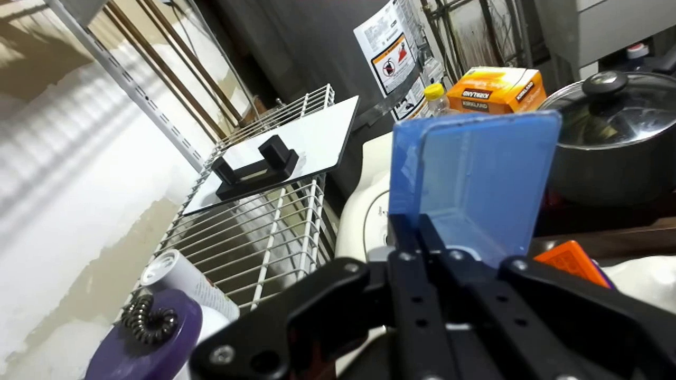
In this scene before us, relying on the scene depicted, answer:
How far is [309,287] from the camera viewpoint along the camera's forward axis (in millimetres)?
110

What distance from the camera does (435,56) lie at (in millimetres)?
2086

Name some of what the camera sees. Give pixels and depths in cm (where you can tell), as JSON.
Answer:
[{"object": "bottom shelf", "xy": [275, 237]}, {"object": "white can", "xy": [190, 278], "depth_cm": 34.5}, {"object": "purple-lidded jar", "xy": [160, 358], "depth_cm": 25.7}, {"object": "light-blue measuring cup", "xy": [486, 183], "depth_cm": 15.8}, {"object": "white board", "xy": [317, 137], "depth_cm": 60.2}]

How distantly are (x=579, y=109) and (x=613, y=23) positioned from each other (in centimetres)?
133.4

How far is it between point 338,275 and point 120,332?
267mm

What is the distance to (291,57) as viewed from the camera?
44.00 inches

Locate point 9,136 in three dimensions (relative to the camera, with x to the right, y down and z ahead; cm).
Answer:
(-43.0, -7.2, 50.3)

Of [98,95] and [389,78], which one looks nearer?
[98,95]

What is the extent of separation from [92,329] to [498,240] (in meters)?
0.543

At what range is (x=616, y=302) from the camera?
102 mm

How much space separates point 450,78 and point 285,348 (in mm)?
2260

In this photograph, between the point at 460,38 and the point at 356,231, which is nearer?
the point at 356,231

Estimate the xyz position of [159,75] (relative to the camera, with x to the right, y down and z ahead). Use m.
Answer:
(-0.380, -0.246, 0.813)

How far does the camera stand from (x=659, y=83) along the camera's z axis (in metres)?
0.531

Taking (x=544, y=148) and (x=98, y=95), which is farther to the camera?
(x=98, y=95)

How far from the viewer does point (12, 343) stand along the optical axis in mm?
427

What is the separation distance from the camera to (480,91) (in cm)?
85.3

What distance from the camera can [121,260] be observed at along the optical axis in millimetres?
583
